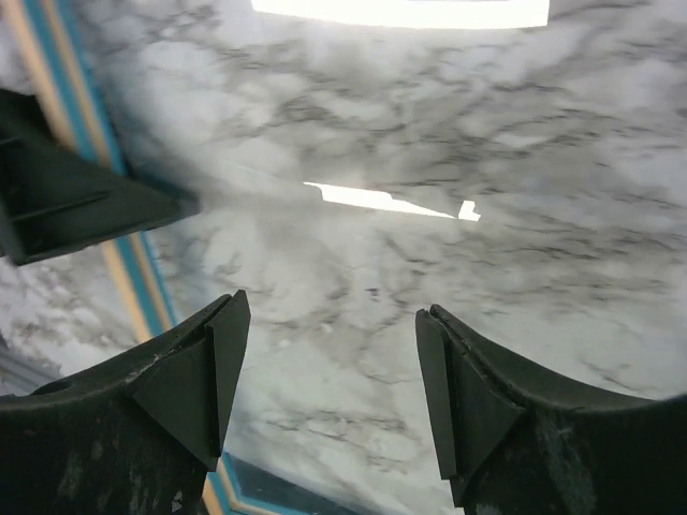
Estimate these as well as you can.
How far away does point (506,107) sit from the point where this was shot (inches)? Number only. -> 6.7
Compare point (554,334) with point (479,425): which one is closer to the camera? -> point (479,425)
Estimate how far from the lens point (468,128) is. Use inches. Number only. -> 7.1
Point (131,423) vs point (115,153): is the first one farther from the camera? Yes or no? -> No.
